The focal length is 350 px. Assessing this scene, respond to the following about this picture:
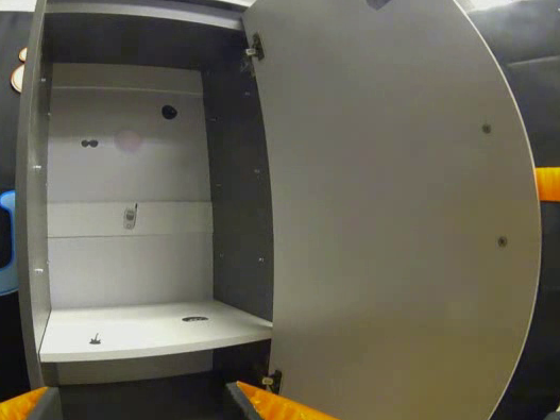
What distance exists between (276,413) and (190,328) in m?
0.41

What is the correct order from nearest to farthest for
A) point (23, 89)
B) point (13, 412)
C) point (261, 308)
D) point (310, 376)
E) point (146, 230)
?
point (13, 412), point (23, 89), point (310, 376), point (261, 308), point (146, 230)

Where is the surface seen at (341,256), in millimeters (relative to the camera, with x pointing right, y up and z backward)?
(77, -61, -406)

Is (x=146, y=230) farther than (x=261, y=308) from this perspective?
Yes

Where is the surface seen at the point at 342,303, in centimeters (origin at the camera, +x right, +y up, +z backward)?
(8.3, -12.2, -39.6)

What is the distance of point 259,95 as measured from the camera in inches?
21.73

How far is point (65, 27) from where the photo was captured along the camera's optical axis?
424mm

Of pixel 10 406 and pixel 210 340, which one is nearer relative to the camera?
pixel 10 406

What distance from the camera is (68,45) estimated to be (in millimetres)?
503

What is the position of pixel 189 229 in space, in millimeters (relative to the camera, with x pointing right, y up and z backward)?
(-200, -48, -733)

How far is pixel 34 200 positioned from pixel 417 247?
0.47 m

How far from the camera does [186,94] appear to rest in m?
0.76

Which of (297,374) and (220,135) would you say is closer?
(297,374)

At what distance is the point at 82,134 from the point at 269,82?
16.45 inches

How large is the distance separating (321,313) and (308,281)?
0.171 ft

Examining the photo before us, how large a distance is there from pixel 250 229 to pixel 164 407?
0.41 metres

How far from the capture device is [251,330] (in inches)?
19.10

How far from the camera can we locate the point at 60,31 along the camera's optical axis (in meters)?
0.44

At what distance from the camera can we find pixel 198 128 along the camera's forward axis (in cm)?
77.3

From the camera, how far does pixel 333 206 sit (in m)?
0.42

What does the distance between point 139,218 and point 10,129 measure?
488 millimetres

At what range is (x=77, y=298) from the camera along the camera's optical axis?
59.1cm

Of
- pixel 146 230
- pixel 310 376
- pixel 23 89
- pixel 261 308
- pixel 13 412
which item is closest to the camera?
pixel 13 412
